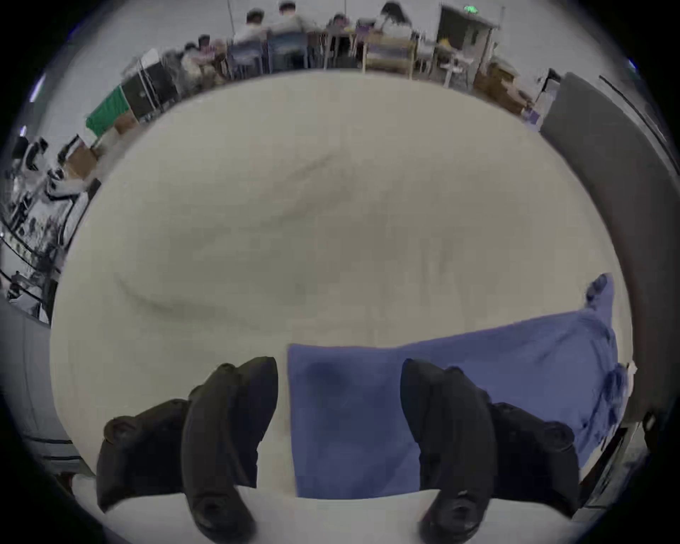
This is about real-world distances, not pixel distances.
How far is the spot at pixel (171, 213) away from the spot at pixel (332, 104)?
35.5 centimeters
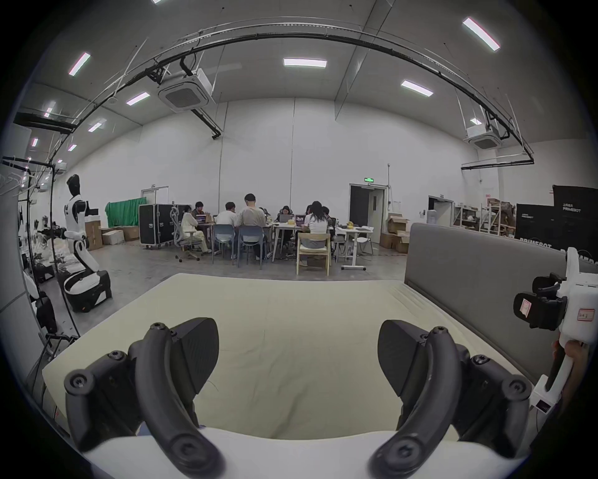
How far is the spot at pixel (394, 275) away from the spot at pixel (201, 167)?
687.6 centimeters
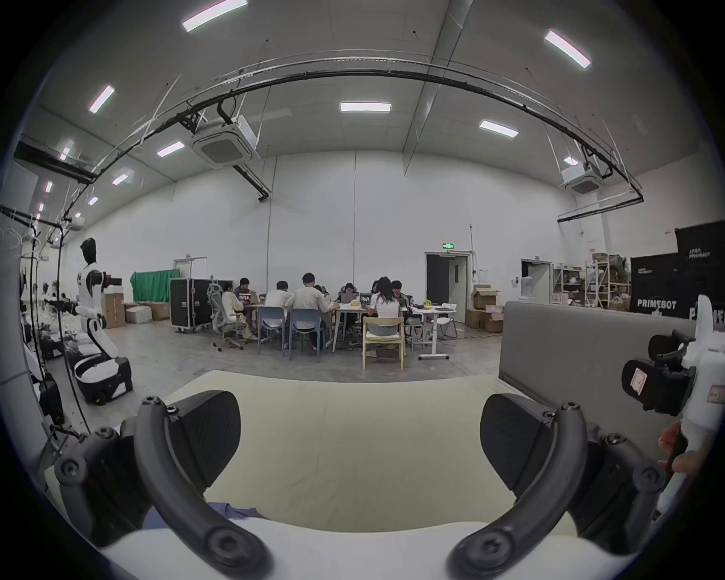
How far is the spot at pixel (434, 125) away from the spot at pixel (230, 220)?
674.2 centimeters
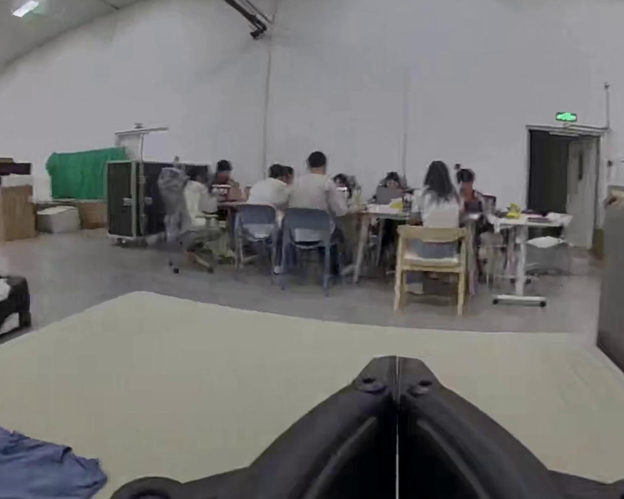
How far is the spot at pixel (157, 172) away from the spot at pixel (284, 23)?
357.9 centimeters
